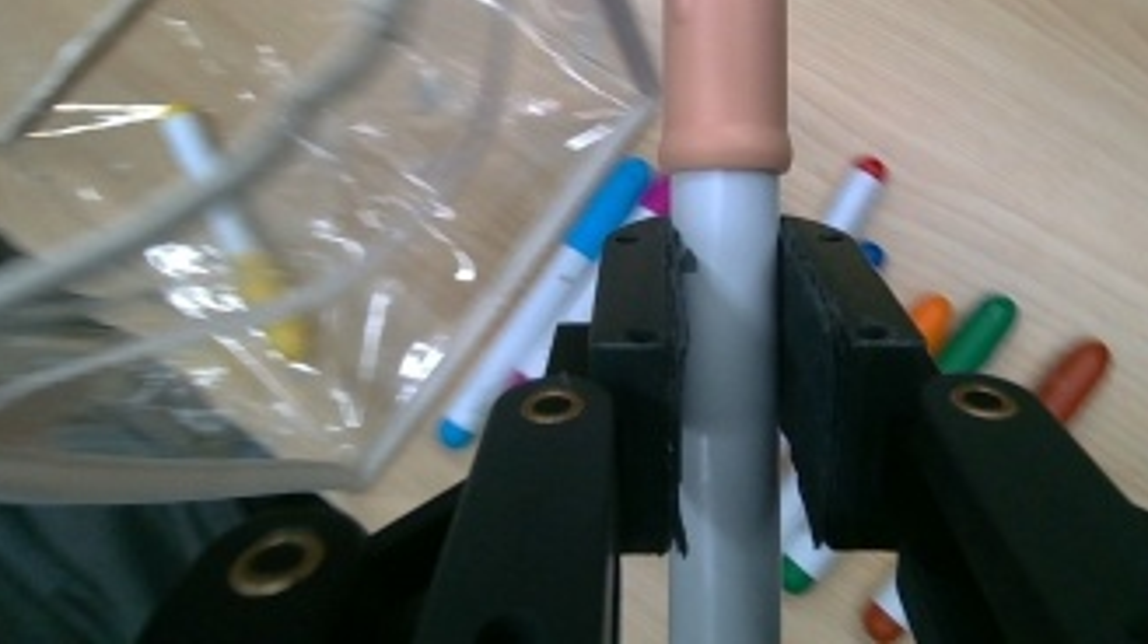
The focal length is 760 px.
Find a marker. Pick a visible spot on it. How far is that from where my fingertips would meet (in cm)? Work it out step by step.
Where the fingertips would meet: at (720, 268), depth ≈ 11.2 cm
Marker: at (561, 278), depth ≈ 30.2 cm
Forward = object depth - fingertip depth = 30.2 - 11.2 = 19.0 cm
Right of the fingertips ≈ -4.8 cm
Down from the fingertips ≈ 1.5 cm
Straight-line distance = sqrt(forward^2 + right^2 + down^2) = sqrt(19.0^2 + (-4.8)^2 + 1.5^2) = 19.7 cm
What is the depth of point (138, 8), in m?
0.367
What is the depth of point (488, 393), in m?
0.292
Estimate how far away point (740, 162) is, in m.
0.097
